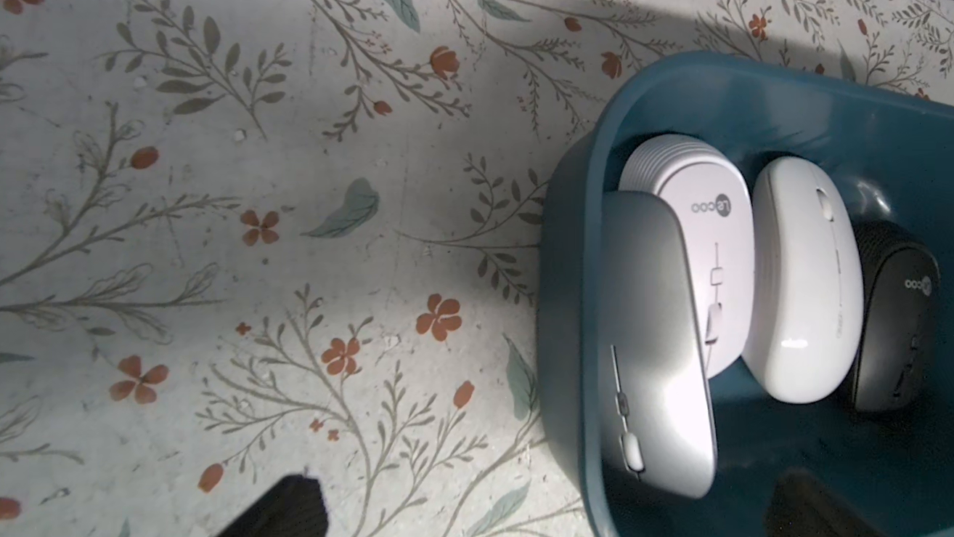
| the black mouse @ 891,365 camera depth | 9.4 in |
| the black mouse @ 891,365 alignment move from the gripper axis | 6.8 in right, then 3.1 in down |
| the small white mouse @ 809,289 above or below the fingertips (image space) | above |
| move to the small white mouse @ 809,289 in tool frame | 4.6 in right, then 1.3 in down, then 4.6 in forward |
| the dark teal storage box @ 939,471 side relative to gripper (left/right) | right |
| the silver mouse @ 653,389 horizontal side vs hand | right |
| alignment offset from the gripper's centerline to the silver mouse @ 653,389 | 1.6 in right, then 1.5 in down |
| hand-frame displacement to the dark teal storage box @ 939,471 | 7.2 in right, then 4.3 in down, then 3.5 in forward |
